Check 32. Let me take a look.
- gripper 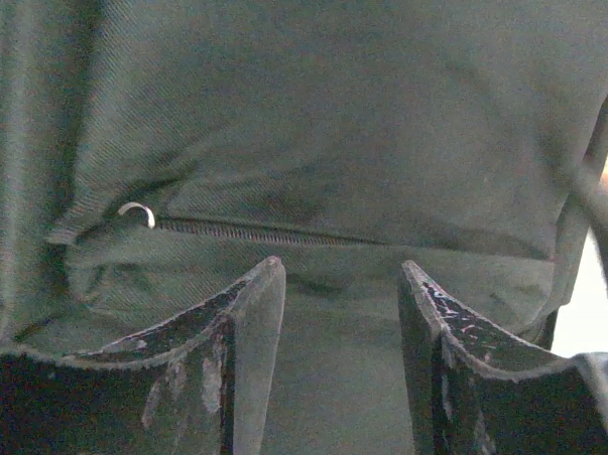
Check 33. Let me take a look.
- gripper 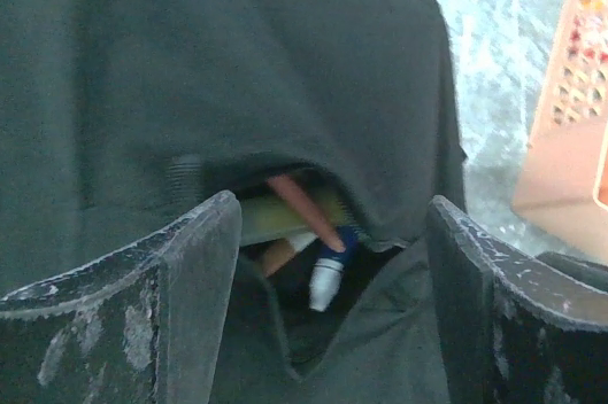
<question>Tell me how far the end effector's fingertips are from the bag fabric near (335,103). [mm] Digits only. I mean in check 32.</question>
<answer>67</answer>
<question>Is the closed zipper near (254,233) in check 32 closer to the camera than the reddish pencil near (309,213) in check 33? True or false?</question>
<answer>true</answer>
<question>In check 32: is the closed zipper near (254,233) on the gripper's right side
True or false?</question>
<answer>false</answer>
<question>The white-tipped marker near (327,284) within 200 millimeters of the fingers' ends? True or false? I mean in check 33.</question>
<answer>true</answer>
